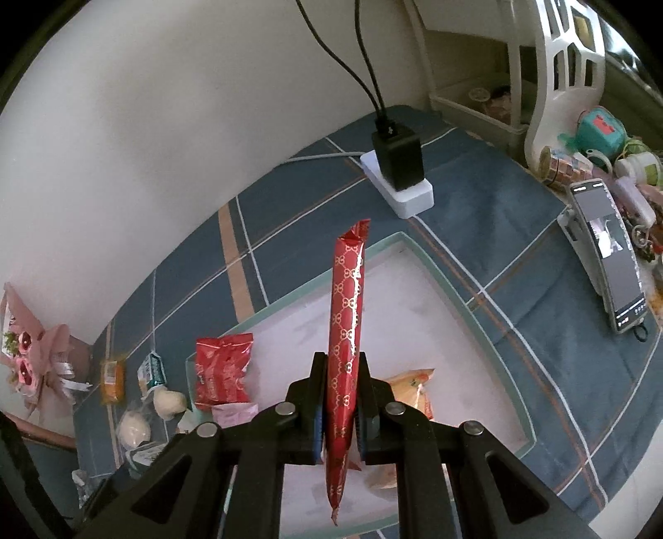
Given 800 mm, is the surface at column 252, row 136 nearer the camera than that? Yes.
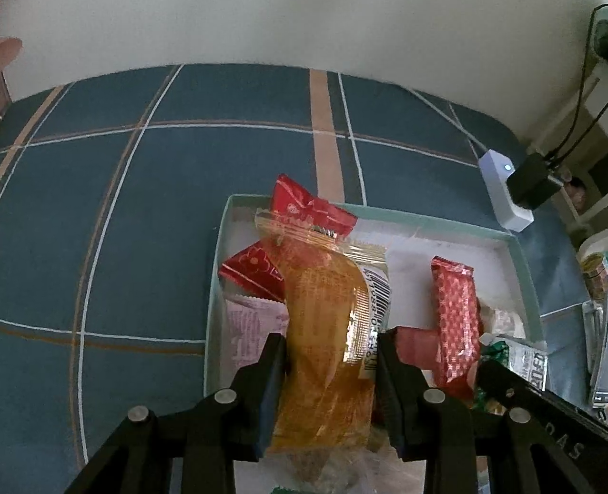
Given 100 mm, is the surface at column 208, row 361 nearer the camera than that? No.
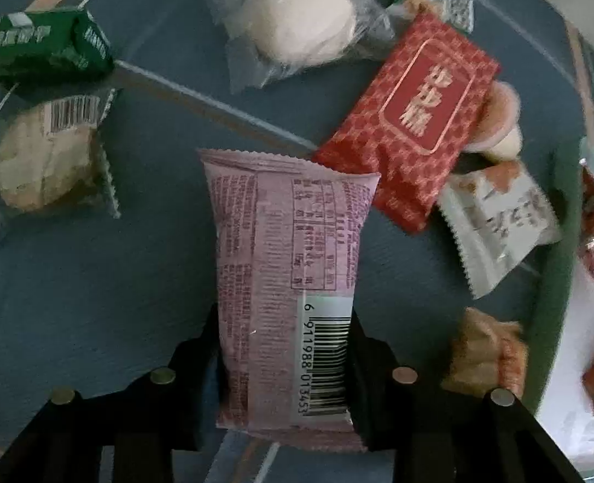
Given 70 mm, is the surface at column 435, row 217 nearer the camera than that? No.
